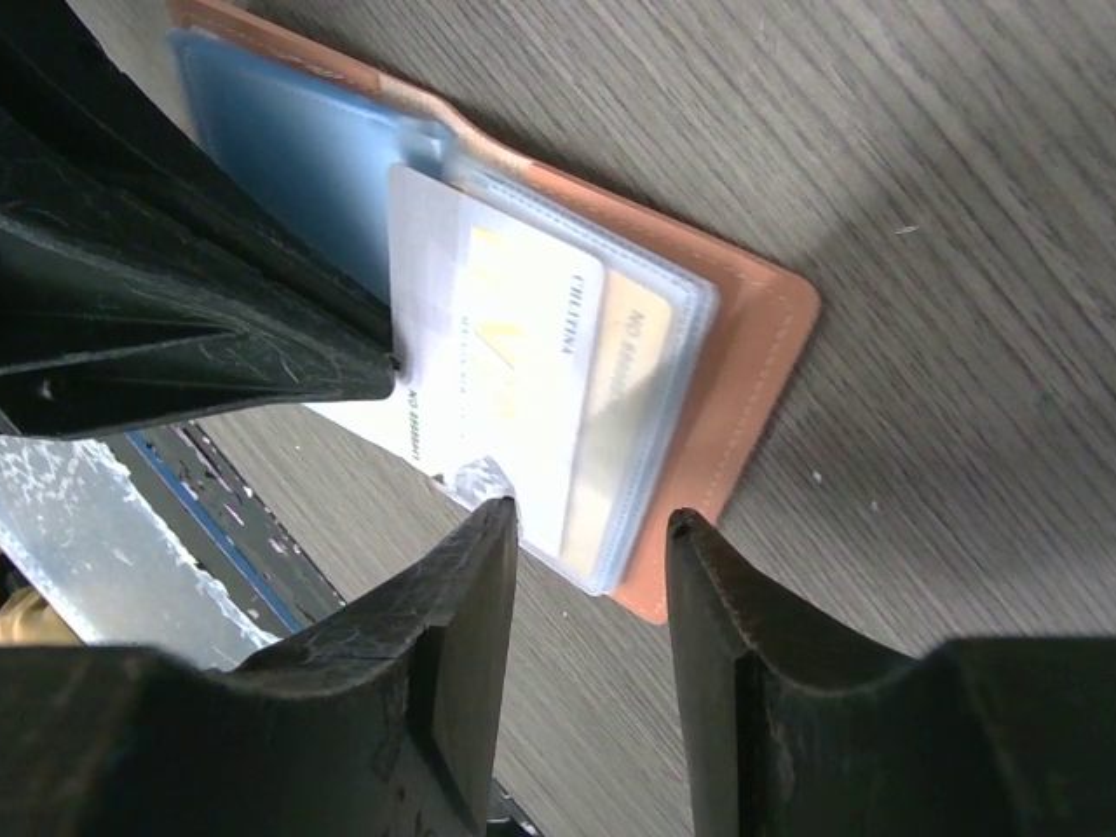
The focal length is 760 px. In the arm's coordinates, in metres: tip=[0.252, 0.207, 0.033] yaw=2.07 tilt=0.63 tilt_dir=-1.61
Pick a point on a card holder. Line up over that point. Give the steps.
Card holder: at (768, 297)
Going straight down, the gripper lands at: (623, 484)
Error right in the picture ~ 0.024 m
Error up in the picture ~ 0.045 m
Picture right, in the arm's axes = (cos(yaw), sin(yaw)) = (cos(2.07), sin(2.07)) = (-0.479, 0.878)
Picture up, in the arm's axes = (-sin(yaw), cos(yaw)) = (-0.878, -0.479)
Move = error right * picture right + error up * picture up = 0.024 * (-0.479, 0.878) + 0.045 * (-0.878, -0.479) = (-0.051, 0.000) m
New position = tip + move = (0.252, 0.207) + (-0.051, 0.000) = (0.201, 0.207) m
Distance to move = sqrt((-0.051)**2 + 0.000**2) = 0.051 m
Lined up already (within 0.02 m)? 0.051 >= 0.02, so no
